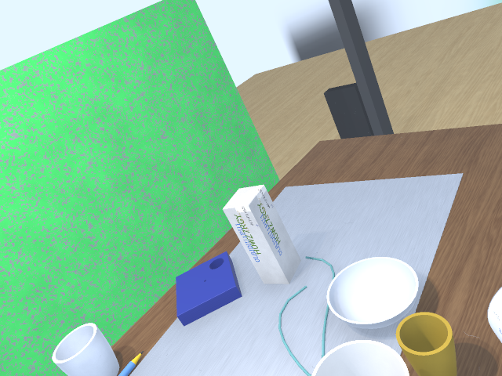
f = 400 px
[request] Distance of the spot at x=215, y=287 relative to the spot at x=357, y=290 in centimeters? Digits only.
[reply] 22.1
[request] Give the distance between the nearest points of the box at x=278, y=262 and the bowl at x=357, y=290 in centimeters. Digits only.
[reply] 8.8
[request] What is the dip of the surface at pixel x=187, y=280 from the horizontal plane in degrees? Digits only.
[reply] 0
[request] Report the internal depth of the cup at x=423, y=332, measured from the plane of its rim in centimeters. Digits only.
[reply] 4.9
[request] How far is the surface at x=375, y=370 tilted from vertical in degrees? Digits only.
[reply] 9
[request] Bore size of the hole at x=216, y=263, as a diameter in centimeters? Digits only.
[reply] 2.7
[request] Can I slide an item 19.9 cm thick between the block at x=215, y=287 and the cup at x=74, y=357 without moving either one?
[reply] no
